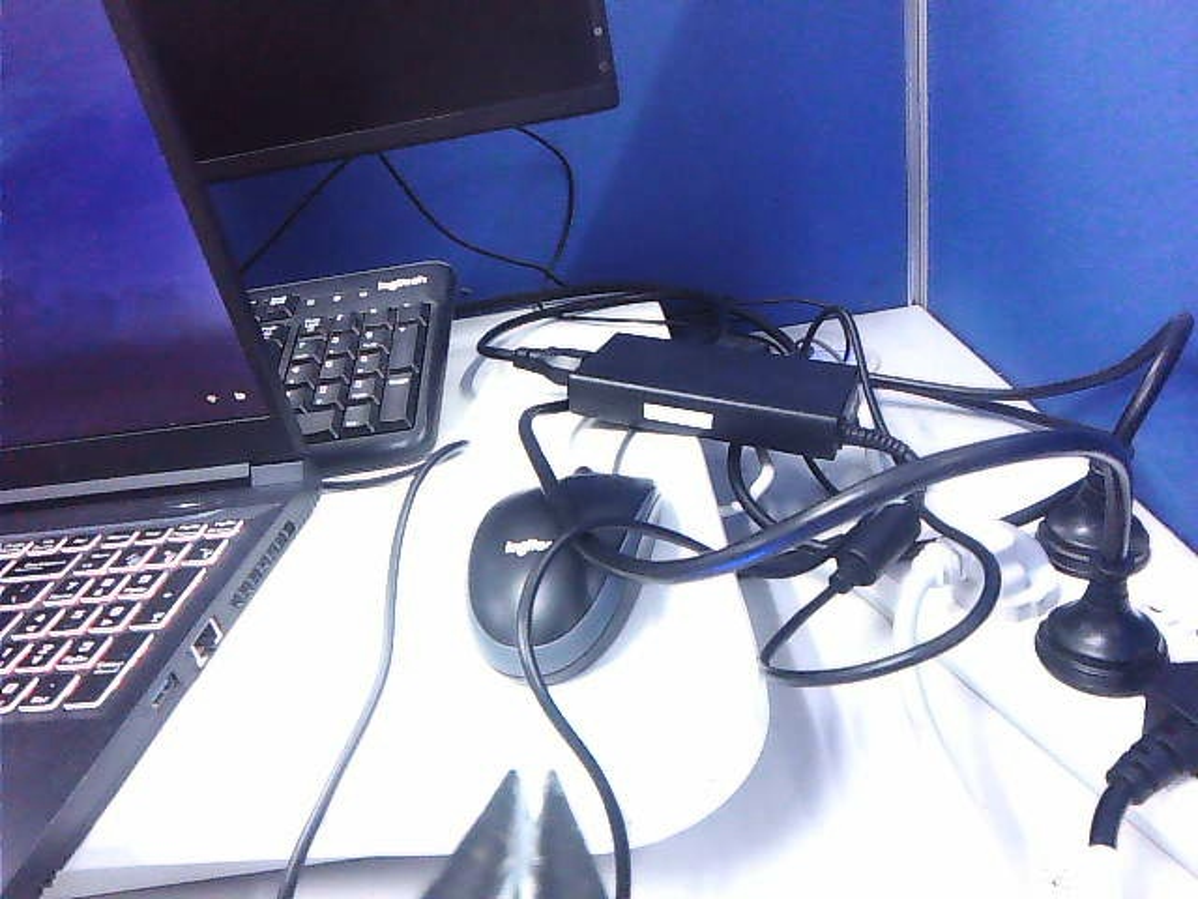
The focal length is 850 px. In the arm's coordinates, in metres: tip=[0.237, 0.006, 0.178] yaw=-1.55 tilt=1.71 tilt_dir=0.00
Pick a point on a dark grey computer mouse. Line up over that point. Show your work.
Dark grey computer mouse: pixel (556, 572)
Where the gripper would land: below the picture
Offset right in the picture: about -0.025 m
Offset up in the picture: about 0.159 m
Picture right, in the arm's axes = (cos(yaw), sin(yaw)) = (cos(-1.55), sin(-1.55)) = (0.021, -1.000)
Picture up, in the arm's axes = (-sin(yaw), cos(yaw)) = (1.000, 0.021)
Move = offset right * picture right + offset up * picture up = -0.025 * (0.021, -1.000) + 0.159 * (1.000, 0.021) = (0.158, 0.028) m
New position = tip + move = (0.237, 0.006) + (0.158, 0.028) = (0.395, 0.034) m
Distance to move = sqrt(0.158^2 + 0.028^2) = 0.160 m
Lined up before moving (within 0.02 m)? 0.160 >= 0.02, so no
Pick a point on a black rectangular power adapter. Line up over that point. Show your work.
Black rectangular power adapter: pixel (712, 394)
Where the gripper would land: below the picture
Offset right in the picture: about 0.037 m
Offset up in the picture: about 0.305 m
Picture right, in the arm's axes = (cos(yaw), sin(yaw)) = (cos(-1.55), sin(-1.55)) = (0.021, -1.000)
Picture up, in the arm's axes = (-sin(yaw), cos(yaw)) = (1.000, 0.021)
Move = offset right * picture right + offset up * picture up = 0.037 * (0.021, -1.000) + 0.305 * (1.000, 0.021) = (0.306, -0.031) m
New position = tip + move = (0.237, 0.006) + (0.306, -0.031) = (0.543, -0.025) m
Distance to move = sqrt(0.306^2 + (-0.031)^2) = 0.308 m
Lined up before moving (within 0.02 m)? 0.308 >= 0.02, so no
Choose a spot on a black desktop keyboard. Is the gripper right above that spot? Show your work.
Black desktop keyboard: pixel (358, 358)
Where the gripper would land: below the picture
Offset right in the picture: about -0.146 m
Offset up in the picture: about 0.369 m
Picture right, in the arm's axes = (cos(yaw), sin(yaw)) = (cos(-1.55), sin(-1.55)) = (0.021, -1.000)
Picture up, in the arm's axes = (-sin(yaw), cos(yaw)) = (1.000, 0.021)
Move = offset right * picture right + offset up * picture up = -0.146 * (0.021, -1.000) + 0.369 * (1.000, 0.021) = (0.366, 0.154) m
New position = tip + move = (0.237, 0.006) + (0.366, 0.154) = (0.603, 0.160) m
Distance to move = sqrt(0.366^2 + 0.154^2) = 0.397 m
Lined up (within 0.02 m)? 0.397 >= 0.02, so no
